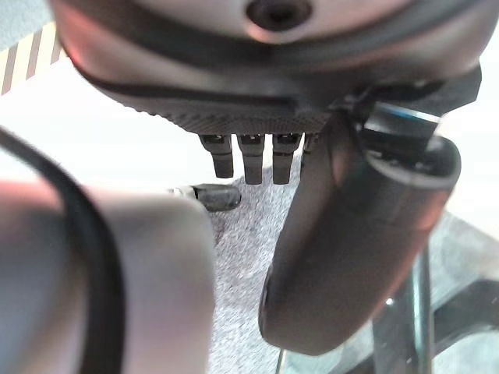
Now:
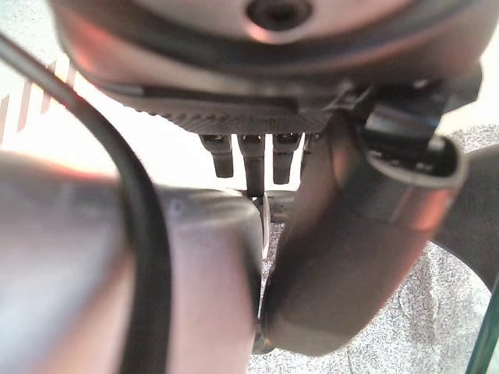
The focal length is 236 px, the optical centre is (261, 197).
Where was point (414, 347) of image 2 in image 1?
hidden
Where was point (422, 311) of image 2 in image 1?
hidden
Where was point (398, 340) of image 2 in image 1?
hidden
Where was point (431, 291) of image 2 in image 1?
hidden
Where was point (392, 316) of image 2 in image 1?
hidden
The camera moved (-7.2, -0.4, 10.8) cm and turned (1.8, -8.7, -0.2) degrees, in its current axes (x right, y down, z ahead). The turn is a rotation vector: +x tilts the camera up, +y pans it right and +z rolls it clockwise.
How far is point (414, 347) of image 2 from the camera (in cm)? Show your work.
In image 1: hidden, so can't triangulate
Estimated depth ≈ 52.7 cm
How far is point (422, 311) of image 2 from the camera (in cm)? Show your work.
In image 1: hidden, so can't triangulate
Estimated depth ≈ 52.7 cm
